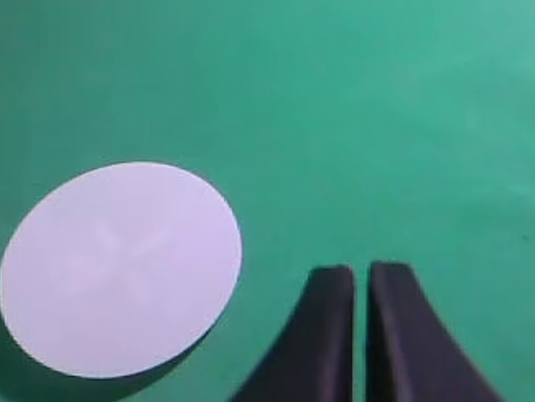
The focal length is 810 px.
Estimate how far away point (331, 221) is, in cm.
40.9
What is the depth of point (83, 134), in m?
0.47
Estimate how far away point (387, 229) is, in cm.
40.1
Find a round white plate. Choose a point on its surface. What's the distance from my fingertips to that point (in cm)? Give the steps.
Where the fingertips would meet: pixel (364, 327), depth ≈ 12.0 cm
Round white plate: pixel (120, 269), depth ≈ 40.1 cm
Forward = object depth - fingertip depth = 40.1 - 12.0 = 28.1 cm
Right of the fingertips ≈ -11.5 cm
Down from the fingertips ≈ 4.5 cm
Straight-line distance = sqrt(forward^2 + right^2 + down^2) = sqrt(28.1^2 + (-11.5)^2 + 4.5^2) = 30.7 cm
